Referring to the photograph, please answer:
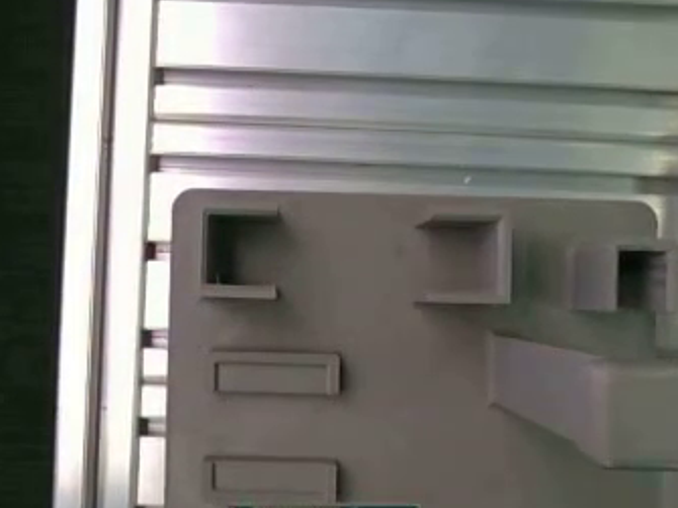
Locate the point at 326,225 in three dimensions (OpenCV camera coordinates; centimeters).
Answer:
(-0.6, -1.2, 36.1)

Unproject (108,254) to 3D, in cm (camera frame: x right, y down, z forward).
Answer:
(-10.6, 0.0, 36.1)

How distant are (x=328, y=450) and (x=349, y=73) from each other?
0.561ft

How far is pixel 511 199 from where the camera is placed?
0.368 m

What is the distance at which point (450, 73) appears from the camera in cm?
37.4

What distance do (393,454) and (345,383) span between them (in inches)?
1.51

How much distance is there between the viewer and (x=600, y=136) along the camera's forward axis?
1.241 feet

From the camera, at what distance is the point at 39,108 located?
1197mm

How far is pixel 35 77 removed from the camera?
47.17 inches

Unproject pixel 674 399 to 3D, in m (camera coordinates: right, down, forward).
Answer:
(0.092, 0.040, 0.225)

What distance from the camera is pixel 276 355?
346 millimetres

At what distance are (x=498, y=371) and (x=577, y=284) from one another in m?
0.052

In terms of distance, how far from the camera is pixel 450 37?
0.374 meters

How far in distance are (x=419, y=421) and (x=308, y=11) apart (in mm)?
193

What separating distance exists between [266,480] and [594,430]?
16.5cm

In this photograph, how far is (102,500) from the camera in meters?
0.359

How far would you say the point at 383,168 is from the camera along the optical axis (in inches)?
14.60

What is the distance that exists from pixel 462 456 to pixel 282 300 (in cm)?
10.6
